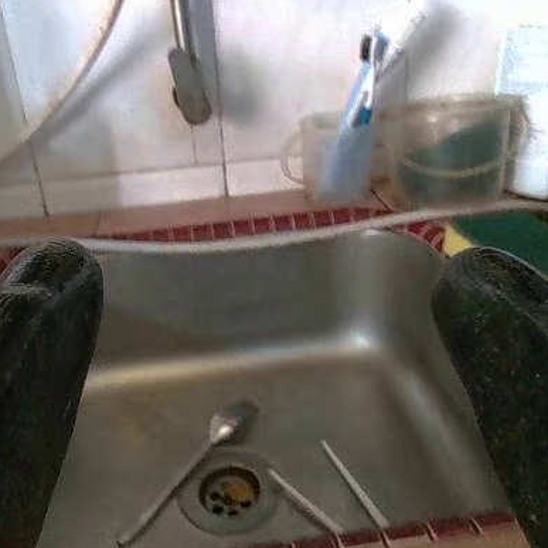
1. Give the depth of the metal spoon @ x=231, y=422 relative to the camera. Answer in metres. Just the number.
0.530
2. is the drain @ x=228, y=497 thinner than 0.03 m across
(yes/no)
No
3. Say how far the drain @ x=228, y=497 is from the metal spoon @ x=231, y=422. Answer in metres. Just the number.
0.076
